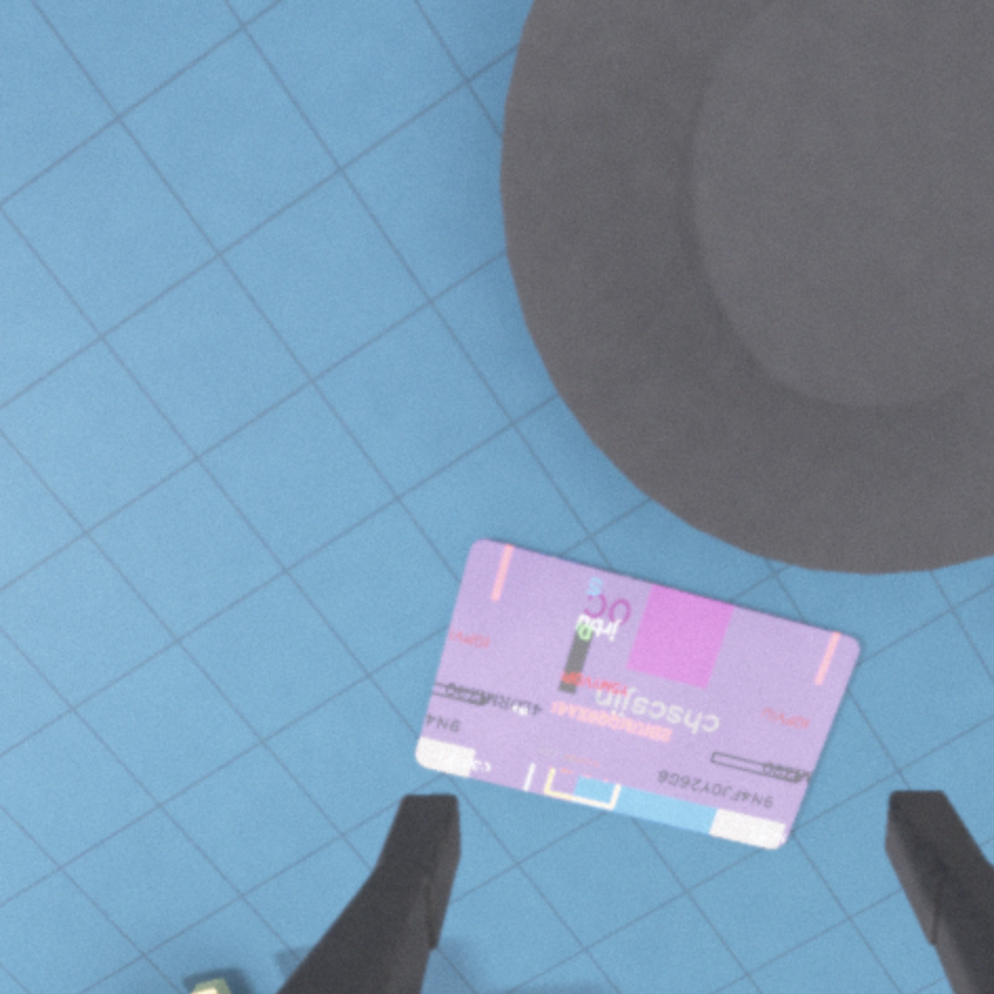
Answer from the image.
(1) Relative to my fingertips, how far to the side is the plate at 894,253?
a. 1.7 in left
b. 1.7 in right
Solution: b.
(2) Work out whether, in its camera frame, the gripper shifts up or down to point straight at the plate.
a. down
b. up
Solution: b.
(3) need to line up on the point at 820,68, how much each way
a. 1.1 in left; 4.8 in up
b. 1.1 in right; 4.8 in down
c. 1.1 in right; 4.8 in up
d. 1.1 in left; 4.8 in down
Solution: c.
